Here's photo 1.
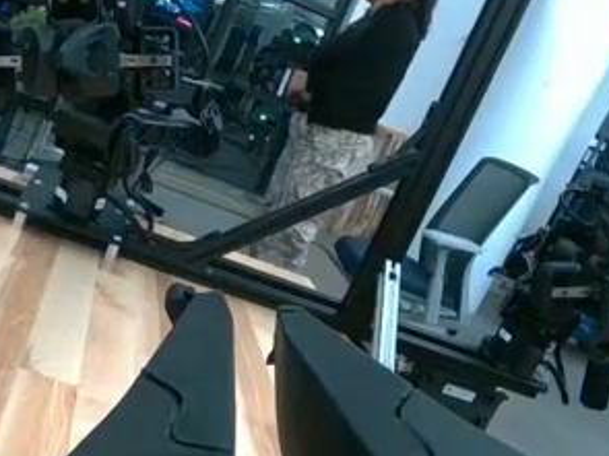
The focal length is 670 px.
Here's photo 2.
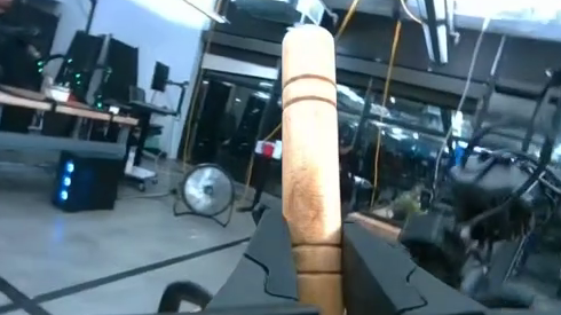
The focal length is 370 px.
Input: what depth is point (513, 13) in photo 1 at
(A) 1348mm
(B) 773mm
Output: (B) 773mm
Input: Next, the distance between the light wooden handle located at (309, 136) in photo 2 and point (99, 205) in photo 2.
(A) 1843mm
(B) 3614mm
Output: (B) 3614mm
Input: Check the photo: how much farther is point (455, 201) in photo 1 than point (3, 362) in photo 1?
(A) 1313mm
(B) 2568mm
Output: (B) 2568mm
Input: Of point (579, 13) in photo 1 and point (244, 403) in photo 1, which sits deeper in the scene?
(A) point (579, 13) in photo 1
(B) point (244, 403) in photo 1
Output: (A) point (579, 13) in photo 1
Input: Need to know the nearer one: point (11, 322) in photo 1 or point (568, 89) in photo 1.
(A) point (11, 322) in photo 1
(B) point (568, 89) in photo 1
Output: (A) point (11, 322) in photo 1
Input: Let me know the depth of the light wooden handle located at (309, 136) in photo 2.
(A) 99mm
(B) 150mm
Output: (A) 99mm
